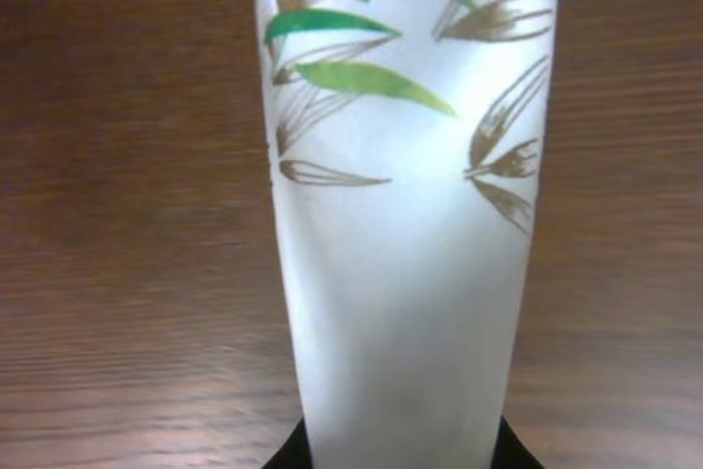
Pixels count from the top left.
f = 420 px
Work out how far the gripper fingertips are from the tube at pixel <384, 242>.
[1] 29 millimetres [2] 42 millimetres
[2]
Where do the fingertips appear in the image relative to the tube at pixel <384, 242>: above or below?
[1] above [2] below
[2]
